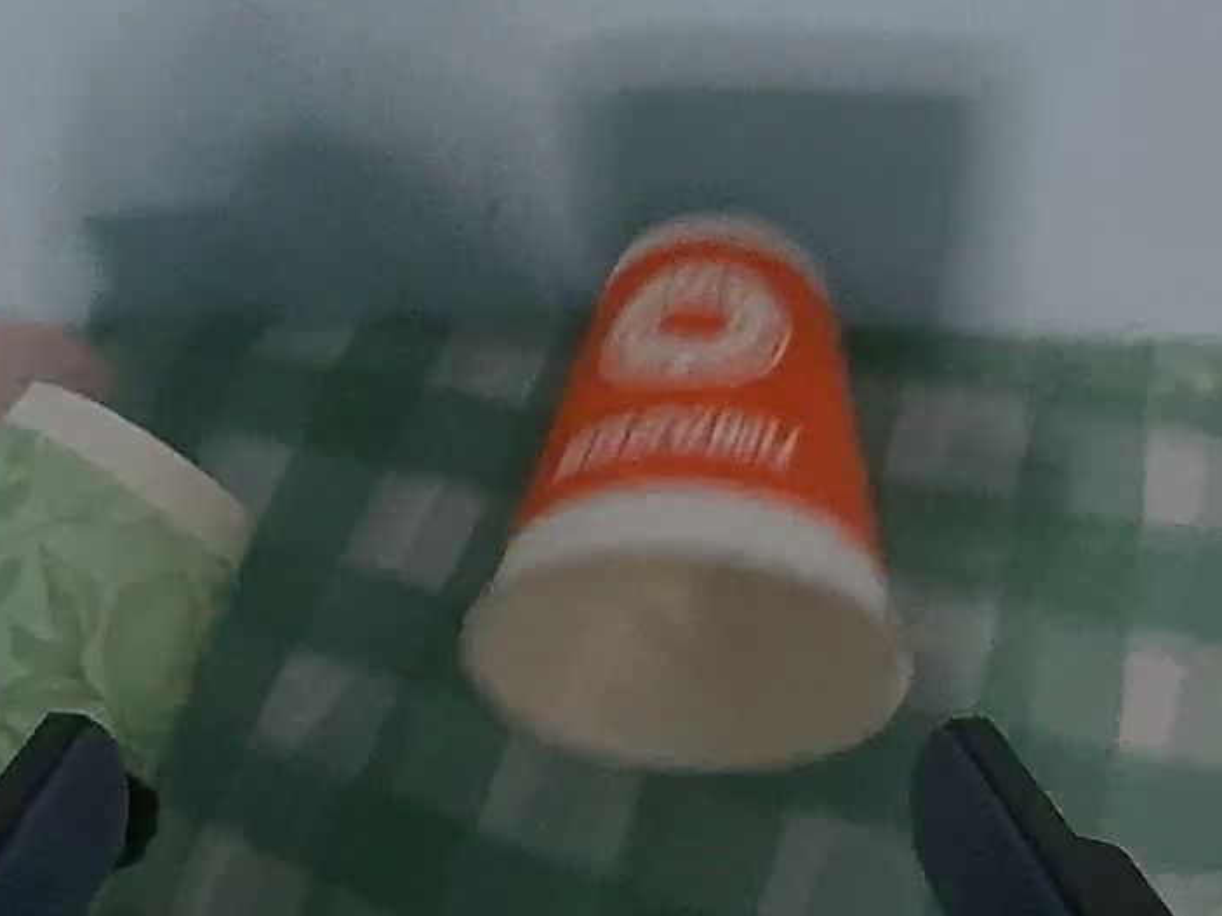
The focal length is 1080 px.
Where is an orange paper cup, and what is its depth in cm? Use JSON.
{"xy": [732, 473], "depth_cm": 18.9}
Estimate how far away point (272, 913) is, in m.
0.245
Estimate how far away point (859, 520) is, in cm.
19.7
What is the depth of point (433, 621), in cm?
28.1
